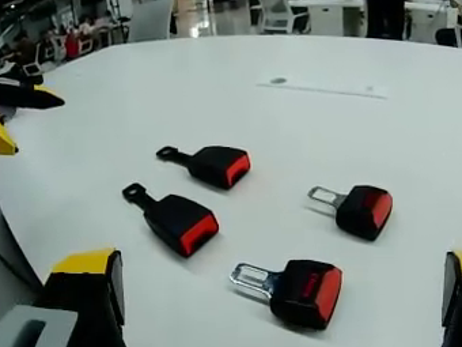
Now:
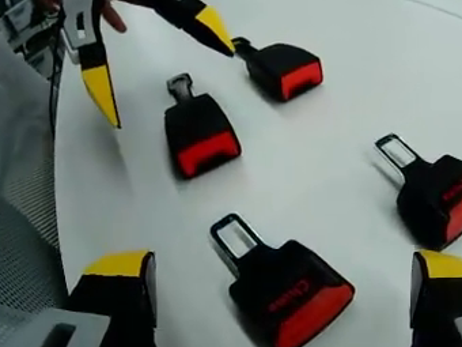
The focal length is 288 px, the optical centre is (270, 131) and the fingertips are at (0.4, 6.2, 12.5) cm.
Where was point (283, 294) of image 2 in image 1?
[306, 285]
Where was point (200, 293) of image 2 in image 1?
[243, 321]
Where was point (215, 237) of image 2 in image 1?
[238, 280]
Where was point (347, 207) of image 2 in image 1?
[307, 236]
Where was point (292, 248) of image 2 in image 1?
[294, 263]
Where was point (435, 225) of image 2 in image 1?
[367, 221]
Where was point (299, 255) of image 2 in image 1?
[301, 264]
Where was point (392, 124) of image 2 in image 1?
[311, 181]
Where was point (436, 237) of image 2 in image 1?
[371, 229]
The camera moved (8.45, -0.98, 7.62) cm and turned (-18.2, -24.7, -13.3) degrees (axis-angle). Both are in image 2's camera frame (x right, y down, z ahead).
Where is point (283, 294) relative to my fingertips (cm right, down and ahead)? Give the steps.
Same point in image 1: (306, 285)
Lens distortion: large, but it has little effect on this depth
Without the rotation = (306, 285) rotated by (18.2, 24.7, 13.3) degrees = (406, 211)
Parallax in x = 406 - 283 = 123 px
Pixels from centre = 406 - 270 = 136 px
Depth = (focal length * move right - pixels from centre * move ahead) / parallax = (288 * 8.45 - 136 * 7.62) / 123 = (2433.6 - 1036.32) / 123 = 1397.28 / 123 = 11.4 cm
Right of the camera ~ 0.6 cm
Down from the camera ~ 7.3 cm
Offset = (right, down, depth) - fingertips = (0.6, 7.3, 11.4) - (0.4, 6.2, 12.5) = (0.2, 1.1, -1.1) cm
Would the fingertips close on that exact spot? maybe
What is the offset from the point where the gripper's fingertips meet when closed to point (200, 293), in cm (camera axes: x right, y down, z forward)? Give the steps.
Same point in image 1: (243, 321)
Lens distortion: large, but it has little effect on this depth
Without the rotation = (243, 321) rotated by (18.2, 24.7, 13.3) degrees = (336, 216)
Parallax in x = 336 - 200 = 136 px
Pixels from centre = 336 - 270 = 66 px
Depth = (focal length * move right - pixels from centre * move ahead) / parallax = (288 * 8.45 - 66 * 7.62) / 136 = (2433.6 - 502.92) / 136 = 1930.68 / 136 = 14.2 cm
Right of the camera ~ -4.0 cm
Down from the camera ~ 9.2 cm
Offset = (right, down, depth) - fingertips = (-4.0, 9.2, 14.2) - (0.4, 6.2, 12.5) = (-4.4, 3.0, 1.7) cm
Would the fingertips close on that exact spot? no
